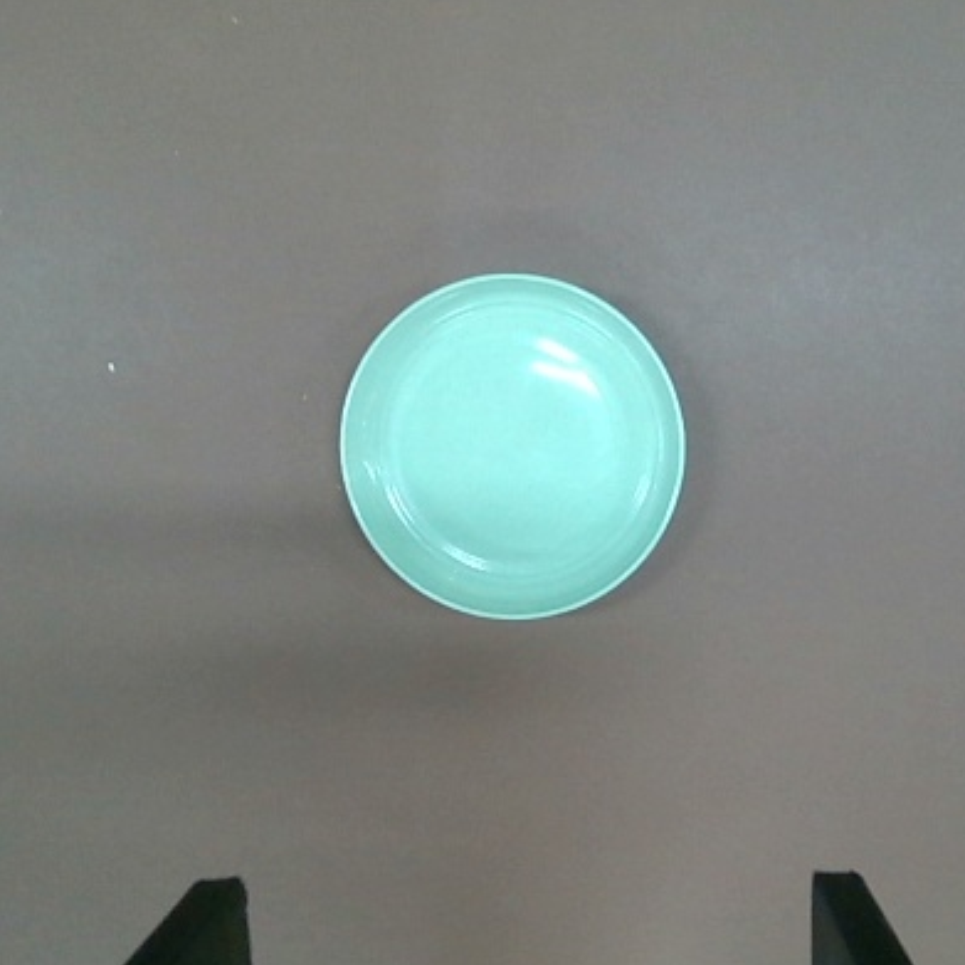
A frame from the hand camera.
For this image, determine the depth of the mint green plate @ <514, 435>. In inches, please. It's 22.3 inches away.
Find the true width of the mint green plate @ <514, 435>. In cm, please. 19.7 centimeters wide.
